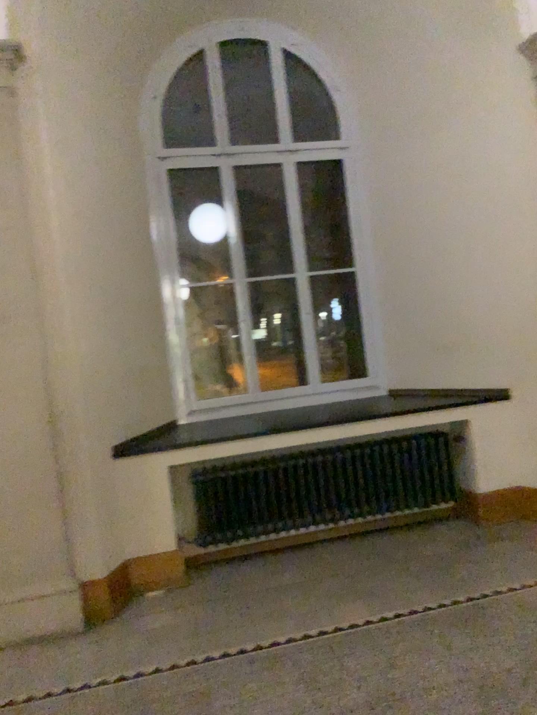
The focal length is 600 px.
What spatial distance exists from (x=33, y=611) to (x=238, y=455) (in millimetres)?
1462

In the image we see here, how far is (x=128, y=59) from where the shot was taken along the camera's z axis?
4.61 metres

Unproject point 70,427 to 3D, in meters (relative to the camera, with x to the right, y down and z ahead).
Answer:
(-1.13, 0.45, 3.44)

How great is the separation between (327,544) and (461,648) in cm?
159

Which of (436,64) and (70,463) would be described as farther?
(436,64)

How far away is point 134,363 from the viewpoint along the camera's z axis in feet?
14.1

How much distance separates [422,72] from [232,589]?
397 cm

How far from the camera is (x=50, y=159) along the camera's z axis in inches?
137

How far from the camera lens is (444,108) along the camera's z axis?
448 cm

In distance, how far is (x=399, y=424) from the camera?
4.20 meters

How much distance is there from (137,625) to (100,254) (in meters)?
2.28

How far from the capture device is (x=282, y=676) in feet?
8.59

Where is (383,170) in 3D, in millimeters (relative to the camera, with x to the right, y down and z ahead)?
(963, -1491, 4977)

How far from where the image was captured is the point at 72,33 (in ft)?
12.4

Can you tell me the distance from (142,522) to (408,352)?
253 centimetres

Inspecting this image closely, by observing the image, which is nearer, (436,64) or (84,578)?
(84,578)

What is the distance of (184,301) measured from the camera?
195 inches

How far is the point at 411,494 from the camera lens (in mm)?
4305

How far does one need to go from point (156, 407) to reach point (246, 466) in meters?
0.99

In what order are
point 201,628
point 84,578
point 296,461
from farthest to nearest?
point 296,461
point 84,578
point 201,628

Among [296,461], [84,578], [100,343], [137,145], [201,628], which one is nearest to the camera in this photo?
[201,628]

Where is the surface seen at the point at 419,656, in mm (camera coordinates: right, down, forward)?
(672, 1355, 2645)
